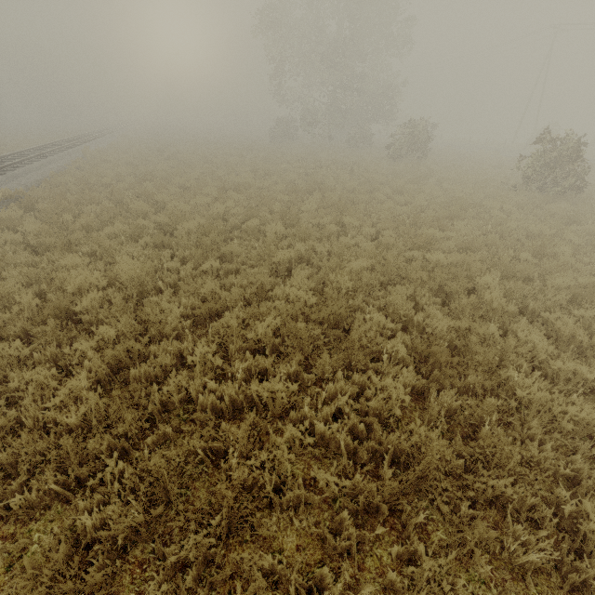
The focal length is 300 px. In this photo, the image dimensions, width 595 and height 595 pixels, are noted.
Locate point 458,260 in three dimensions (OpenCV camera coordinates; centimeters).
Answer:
(398, -91, 734)

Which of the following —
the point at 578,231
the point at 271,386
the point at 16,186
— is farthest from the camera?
the point at 16,186

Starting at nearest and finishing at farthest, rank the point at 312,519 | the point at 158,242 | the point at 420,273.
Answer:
the point at 312,519 < the point at 420,273 < the point at 158,242

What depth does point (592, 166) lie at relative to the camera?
21047 mm

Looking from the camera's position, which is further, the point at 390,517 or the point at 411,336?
the point at 411,336

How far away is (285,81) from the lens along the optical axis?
3078cm

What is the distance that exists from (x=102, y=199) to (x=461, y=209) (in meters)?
14.4

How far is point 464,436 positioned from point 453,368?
99 cm

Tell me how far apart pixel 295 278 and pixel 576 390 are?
4.90 meters

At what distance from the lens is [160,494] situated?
3016 millimetres

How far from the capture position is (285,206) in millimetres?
11859

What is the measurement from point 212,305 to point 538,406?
5.21m

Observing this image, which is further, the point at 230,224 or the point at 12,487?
the point at 230,224

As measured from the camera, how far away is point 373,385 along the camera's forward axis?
418 cm

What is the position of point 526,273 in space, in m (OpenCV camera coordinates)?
(5.23, -0.54, 6.79)

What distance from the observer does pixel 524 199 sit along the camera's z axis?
1193 centimetres

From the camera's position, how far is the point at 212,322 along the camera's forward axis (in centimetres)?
557

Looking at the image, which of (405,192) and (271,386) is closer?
(271,386)

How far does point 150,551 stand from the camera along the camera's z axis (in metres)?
2.78

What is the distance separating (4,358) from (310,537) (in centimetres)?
488

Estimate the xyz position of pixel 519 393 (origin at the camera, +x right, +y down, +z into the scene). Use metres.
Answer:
(2.84, 1.23, 3.82)
